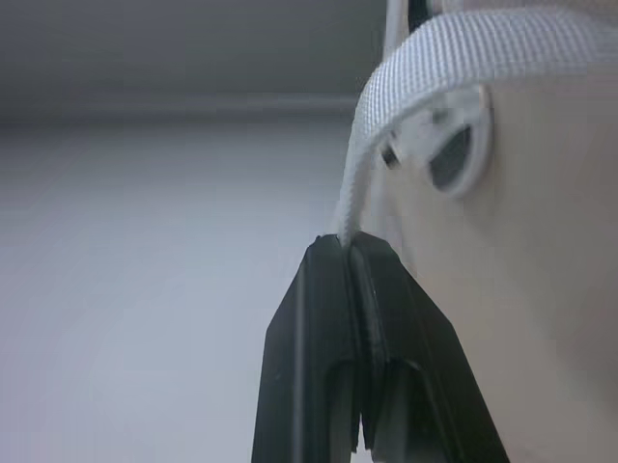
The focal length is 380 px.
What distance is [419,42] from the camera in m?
0.07

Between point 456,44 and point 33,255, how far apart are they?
3.366 ft

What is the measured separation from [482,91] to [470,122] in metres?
0.04

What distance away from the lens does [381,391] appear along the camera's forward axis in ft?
0.20

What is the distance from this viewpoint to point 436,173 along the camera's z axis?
35.6 cm

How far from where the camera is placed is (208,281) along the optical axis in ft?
2.67

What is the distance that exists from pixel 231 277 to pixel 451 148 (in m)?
0.60

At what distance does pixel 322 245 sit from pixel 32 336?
906 mm

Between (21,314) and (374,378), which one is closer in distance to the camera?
(374,378)

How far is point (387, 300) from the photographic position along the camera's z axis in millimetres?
64

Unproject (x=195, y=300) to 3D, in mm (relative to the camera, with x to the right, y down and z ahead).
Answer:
(-234, 150, 785)

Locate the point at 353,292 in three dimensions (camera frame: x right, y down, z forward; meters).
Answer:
(0.008, 0.012, 0.070)

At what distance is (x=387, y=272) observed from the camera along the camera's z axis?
0.230 ft

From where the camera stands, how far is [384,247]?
0.253 feet

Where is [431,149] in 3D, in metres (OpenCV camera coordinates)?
(0.112, -0.071, 0.345)

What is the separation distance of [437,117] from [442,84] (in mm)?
284

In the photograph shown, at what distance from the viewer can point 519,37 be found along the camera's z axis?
0.210 feet

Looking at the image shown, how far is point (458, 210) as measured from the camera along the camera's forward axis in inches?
15.12

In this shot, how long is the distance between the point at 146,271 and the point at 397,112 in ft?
2.81
